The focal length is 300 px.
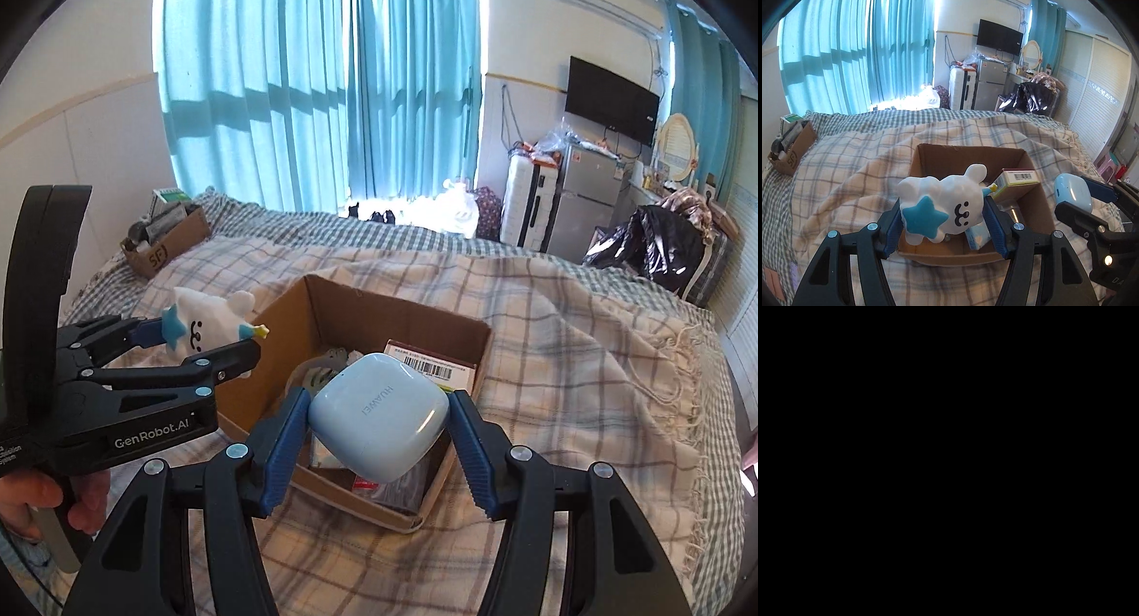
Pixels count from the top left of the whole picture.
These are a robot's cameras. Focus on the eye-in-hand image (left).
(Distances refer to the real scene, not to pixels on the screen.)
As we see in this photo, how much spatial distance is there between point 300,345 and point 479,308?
0.25 metres

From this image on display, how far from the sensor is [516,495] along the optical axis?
0.192 feet

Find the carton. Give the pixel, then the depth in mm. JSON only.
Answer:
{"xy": [435, 366], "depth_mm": 221}

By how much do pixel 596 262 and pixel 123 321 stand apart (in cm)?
140.9

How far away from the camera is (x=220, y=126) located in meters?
0.89

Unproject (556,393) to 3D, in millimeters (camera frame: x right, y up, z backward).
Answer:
(203, -96, -288)

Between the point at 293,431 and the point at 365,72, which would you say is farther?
the point at 365,72

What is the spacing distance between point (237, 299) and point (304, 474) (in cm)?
12.3

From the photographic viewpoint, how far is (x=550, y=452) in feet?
0.76

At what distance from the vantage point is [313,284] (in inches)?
13.23

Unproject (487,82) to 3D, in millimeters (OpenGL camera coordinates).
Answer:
(720, 1514, -1470)

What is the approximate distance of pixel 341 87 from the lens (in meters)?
1.63

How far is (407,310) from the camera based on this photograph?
0.29 meters

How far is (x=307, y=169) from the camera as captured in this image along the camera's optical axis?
1.55 metres

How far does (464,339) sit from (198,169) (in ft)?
3.61

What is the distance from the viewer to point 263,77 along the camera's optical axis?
3.152 feet

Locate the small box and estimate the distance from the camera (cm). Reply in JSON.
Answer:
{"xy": [164, 243], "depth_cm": 54.1}

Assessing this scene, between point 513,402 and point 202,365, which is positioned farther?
point 513,402
